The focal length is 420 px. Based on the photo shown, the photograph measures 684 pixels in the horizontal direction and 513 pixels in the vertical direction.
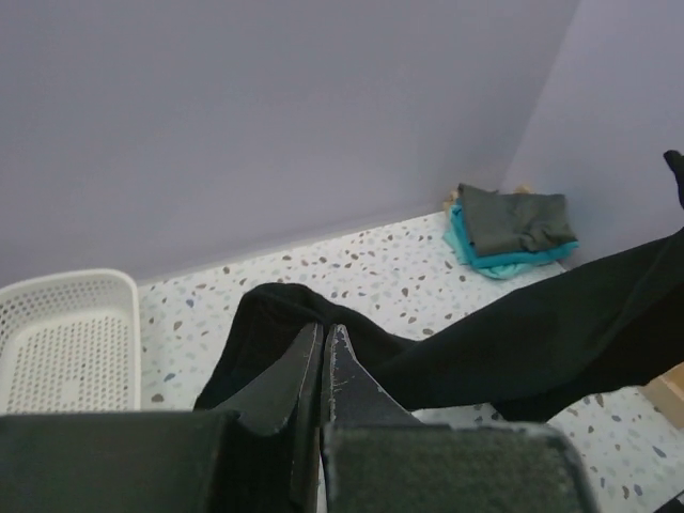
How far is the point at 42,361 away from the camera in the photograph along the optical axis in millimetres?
674

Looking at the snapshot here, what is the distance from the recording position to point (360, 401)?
0.257 ft

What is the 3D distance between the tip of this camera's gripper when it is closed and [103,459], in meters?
0.118

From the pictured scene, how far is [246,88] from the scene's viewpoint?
66.4 cm

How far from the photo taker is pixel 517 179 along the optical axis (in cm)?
111.2

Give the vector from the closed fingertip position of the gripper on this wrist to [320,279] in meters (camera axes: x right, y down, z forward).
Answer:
(-0.052, 0.016, 0.718)

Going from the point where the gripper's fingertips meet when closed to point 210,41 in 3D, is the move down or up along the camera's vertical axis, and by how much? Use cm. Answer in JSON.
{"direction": "up", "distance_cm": 34.0}

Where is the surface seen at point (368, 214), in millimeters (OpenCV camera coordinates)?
(46, -109, 997)

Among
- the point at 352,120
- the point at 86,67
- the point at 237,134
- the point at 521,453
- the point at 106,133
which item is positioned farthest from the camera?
the point at 352,120

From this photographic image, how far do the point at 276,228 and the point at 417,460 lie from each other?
0.883 m

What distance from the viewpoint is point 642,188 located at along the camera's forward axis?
82.5cm

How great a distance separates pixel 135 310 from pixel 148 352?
90mm

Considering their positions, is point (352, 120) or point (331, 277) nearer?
point (352, 120)

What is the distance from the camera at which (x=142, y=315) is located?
0.761m

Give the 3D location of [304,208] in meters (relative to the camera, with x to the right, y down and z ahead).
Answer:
(-0.096, -0.109, 0.894)

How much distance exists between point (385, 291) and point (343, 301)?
94mm

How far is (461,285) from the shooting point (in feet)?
2.943

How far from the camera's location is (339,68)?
0.711 m

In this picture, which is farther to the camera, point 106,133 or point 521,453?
point 106,133

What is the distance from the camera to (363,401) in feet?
0.257

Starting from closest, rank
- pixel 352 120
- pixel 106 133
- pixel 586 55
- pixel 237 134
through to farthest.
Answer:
pixel 106 133 → pixel 237 134 → pixel 352 120 → pixel 586 55

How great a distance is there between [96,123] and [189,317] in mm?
356

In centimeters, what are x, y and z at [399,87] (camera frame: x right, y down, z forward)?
(9.6, -32.9, 79.0)

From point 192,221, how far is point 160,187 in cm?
9.6

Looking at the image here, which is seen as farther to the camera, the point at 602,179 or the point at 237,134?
the point at 602,179

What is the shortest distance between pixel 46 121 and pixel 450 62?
68.7 centimetres

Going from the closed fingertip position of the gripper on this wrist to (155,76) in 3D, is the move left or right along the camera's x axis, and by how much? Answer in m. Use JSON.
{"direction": "left", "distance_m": 0.271}
